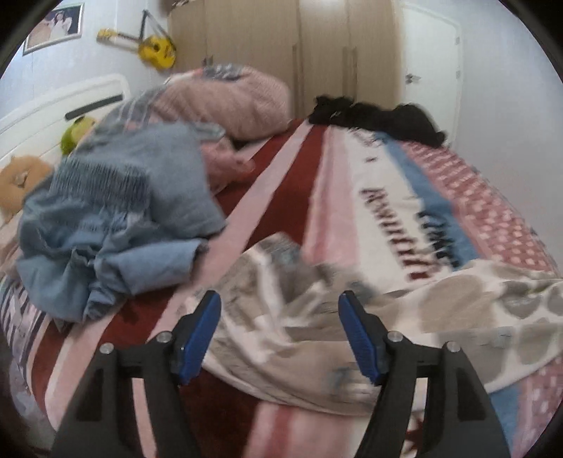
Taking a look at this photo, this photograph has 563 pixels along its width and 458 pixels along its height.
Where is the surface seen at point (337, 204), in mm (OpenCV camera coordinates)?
(101, -58, 364)

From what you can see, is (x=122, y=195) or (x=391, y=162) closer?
(x=122, y=195)

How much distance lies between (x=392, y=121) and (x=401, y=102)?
5.711 feet

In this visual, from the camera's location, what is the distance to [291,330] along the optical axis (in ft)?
0.559

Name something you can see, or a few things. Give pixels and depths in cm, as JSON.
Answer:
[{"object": "bed", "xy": [292, 197], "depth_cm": 39.1}]

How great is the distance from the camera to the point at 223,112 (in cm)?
51.5

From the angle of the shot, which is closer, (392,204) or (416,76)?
(392,204)

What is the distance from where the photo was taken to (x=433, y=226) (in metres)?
0.298

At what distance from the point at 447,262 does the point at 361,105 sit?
0.913m

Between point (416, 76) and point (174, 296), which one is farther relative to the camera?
point (416, 76)

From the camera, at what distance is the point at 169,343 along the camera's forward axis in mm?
67

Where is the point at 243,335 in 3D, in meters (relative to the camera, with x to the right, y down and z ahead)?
(-0.028, 0.074, 0.151)

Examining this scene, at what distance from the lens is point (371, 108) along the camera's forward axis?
2.673 ft

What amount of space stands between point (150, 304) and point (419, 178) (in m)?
0.594

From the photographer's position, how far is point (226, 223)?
1.066 feet

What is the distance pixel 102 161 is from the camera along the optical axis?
19.1 centimetres

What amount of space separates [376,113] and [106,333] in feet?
3.710

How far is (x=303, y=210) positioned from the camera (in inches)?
13.85
